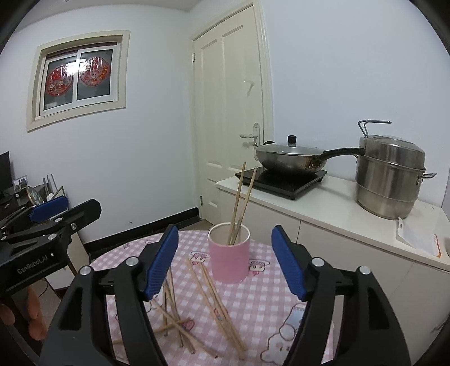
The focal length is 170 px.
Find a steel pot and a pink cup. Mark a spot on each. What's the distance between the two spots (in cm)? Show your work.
Steel pot: pixel (291, 159), depth ≈ 57.1 cm
Pink cup: pixel (228, 261), depth ≈ 29.5 cm
Offset in the image plane ≈ 31.9 cm
Depth offset = 57.1 − 29.5 = 27.6 cm
Distance = √(offset in the image plane² + depth offset²) = √(31.9² + 27.6²) = 42.2 cm
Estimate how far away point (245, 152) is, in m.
1.242
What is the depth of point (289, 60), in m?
0.773
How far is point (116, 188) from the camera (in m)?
1.384
